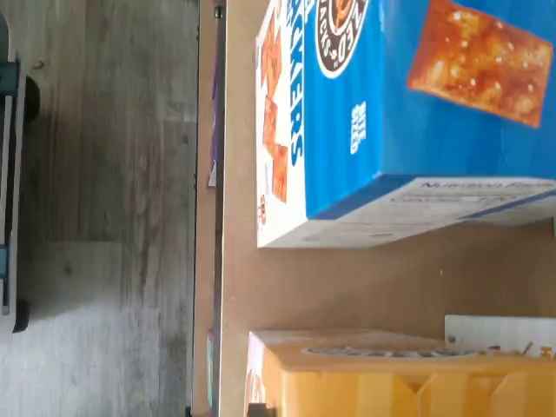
Query: Between pixel (306, 316) and pixel (274, 80), what's closest to the camera? Tell me briefly.
Result: Pixel (274, 80) is nearer.
Query: Which is farther from the spot the photo was taken from, pixel (120, 246) or pixel (458, 209)? Tell me briefly.
Result: Pixel (120, 246) is more distant.
Query: Work out how far pixel (145, 209) is from the camera's viewpoint. In inches, please. Tell me briefly.
Result: It's 40.1in away.
